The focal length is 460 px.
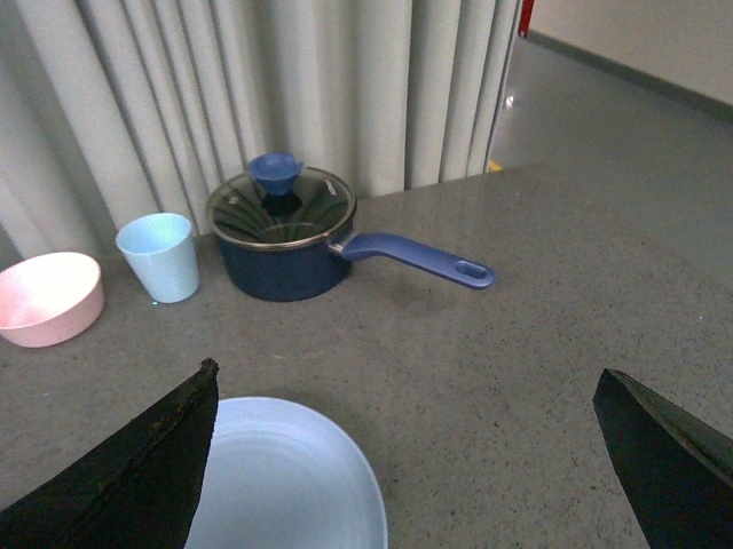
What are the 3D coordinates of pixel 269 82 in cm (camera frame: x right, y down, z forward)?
(-12.0, -24.4, 56.2)

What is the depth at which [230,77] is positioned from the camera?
50.7cm

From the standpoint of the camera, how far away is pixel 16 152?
1.543 ft

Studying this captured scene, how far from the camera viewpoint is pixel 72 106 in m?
0.46

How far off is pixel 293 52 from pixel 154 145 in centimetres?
19.5

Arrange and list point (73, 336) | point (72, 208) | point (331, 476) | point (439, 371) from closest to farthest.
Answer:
point (331, 476) < point (439, 371) < point (73, 336) < point (72, 208)

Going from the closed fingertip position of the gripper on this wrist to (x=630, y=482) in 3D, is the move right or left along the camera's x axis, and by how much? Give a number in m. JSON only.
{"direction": "right", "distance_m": 0.044}

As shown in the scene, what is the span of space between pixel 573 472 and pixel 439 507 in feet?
0.38

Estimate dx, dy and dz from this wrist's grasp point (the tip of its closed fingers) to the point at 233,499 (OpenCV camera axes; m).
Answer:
(-0.110, 0.146, 0.247)

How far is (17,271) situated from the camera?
50.2cm

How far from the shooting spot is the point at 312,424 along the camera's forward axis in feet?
1.23

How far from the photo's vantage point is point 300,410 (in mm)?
379

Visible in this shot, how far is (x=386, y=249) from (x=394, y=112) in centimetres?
26.4

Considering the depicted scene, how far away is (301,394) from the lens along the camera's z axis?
1.395ft

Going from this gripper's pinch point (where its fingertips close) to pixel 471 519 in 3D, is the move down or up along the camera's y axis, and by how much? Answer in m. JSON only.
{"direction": "down", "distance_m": 0.157}

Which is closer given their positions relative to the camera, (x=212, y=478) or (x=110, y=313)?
(x=212, y=478)

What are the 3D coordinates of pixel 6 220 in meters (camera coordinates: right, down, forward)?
(-0.408, -0.068, 0.510)

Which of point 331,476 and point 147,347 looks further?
point 147,347

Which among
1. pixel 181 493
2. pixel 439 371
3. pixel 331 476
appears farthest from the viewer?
pixel 439 371

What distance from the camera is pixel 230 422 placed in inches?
15.05

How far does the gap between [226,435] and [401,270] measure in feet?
0.92

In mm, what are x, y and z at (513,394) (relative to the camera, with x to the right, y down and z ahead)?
(136, 106, 423)

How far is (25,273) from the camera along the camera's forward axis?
1.659 feet

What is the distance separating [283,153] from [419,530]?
39.6cm

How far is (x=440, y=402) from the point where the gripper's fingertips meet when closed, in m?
0.34

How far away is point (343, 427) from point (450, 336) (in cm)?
15.1
